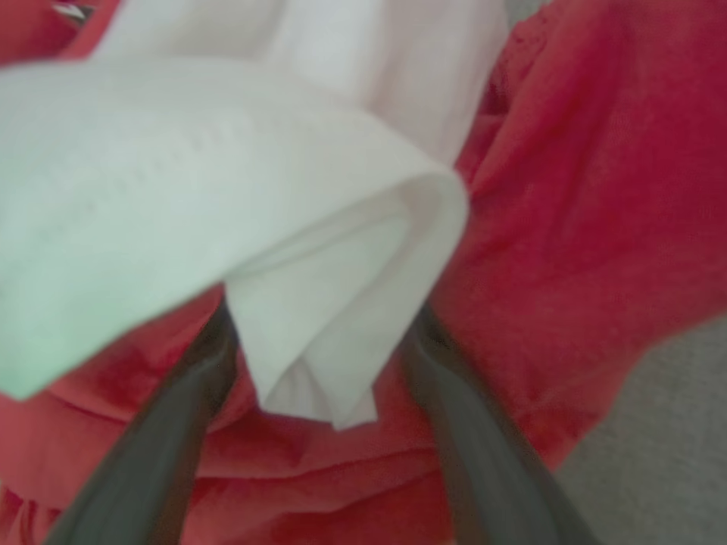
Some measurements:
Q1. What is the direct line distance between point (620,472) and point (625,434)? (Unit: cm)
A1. As the crow flies, point (620,472) to point (625,434) is 0.9cm.

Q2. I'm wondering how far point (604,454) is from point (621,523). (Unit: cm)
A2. The real-world distance between point (621,523) and point (604,454) is approximately 1.4cm.

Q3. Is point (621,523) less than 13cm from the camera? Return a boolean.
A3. True

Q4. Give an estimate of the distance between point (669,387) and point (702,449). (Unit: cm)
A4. The actual distance between point (669,387) and point (702,449) is close to 1.4cm.

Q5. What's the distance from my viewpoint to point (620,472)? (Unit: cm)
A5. The camera sees point (620,472) at a depth of 8.5cm.

